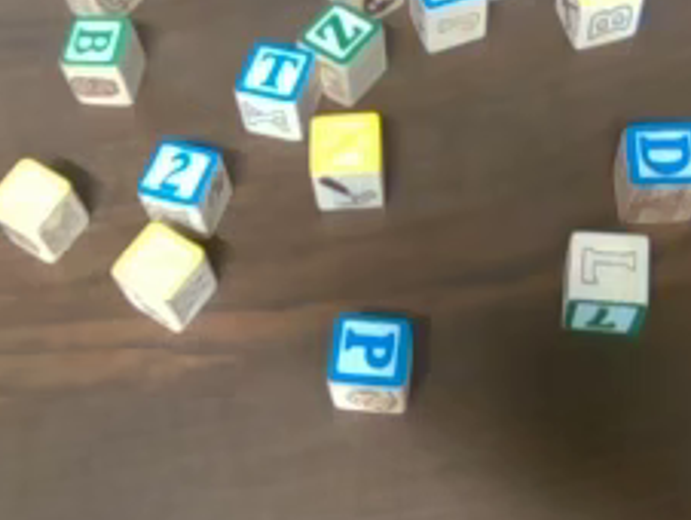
The green-edged cube at 105,59 width, in cm? Tell me briefly.
=> Approximately 4.0 cm.
